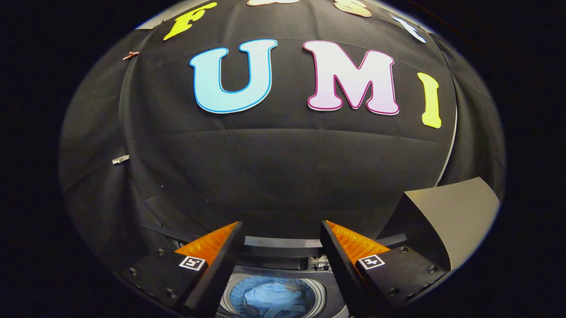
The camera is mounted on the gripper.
Prompt: Could you estimate how far pixel 372,191 is from the camera?
Response: 549 mm.

Prompt: I need to know which is nearer the camera, pixel 202,121 or pixel 344,71.
Response: Pixel 344,71.

Prompt: What is the distance between the camera and pixel 281,172?
Response: 534 mm.

Prompt: Camera-to-pixel 306,85 range?
Response: 433 mm.

Prompt: does pixel 260,132 exceed 820 mm in distance from the camera
Yes or no?
Response: No.

